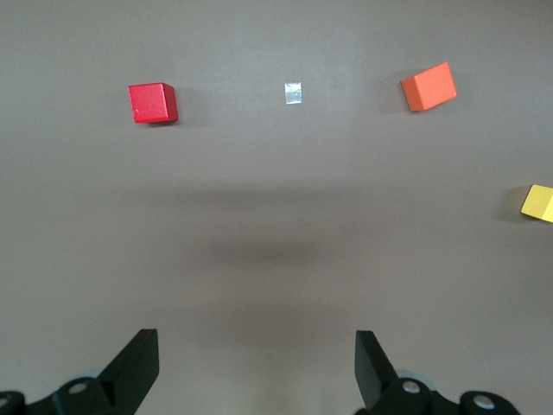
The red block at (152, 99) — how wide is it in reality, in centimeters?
Roughly 6.3 centimeters
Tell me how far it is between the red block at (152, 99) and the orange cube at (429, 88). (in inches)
Roughly 15.1 inches
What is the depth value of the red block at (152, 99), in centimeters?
Roughly 45.6 centimeters
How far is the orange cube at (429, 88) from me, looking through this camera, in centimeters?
Roughly 46.4 centimeters
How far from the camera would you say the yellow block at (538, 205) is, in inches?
Roughly 20.8 inches
